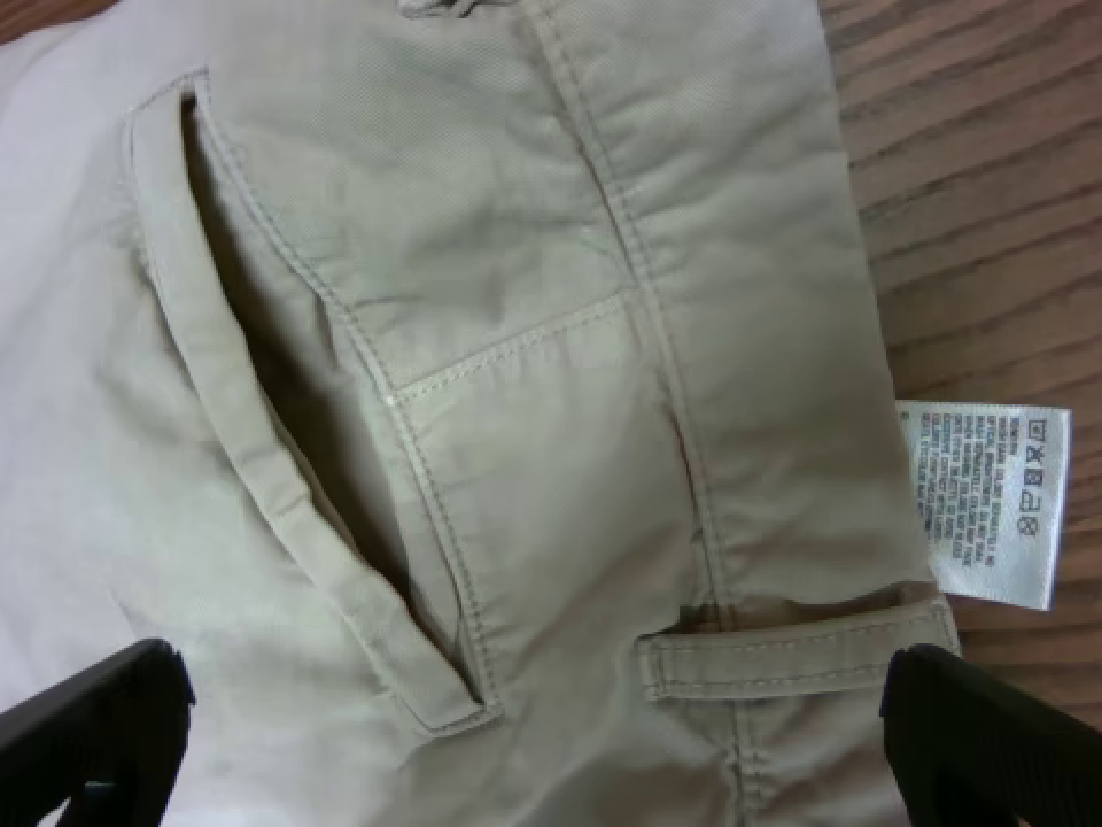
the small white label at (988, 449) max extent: 41 mm
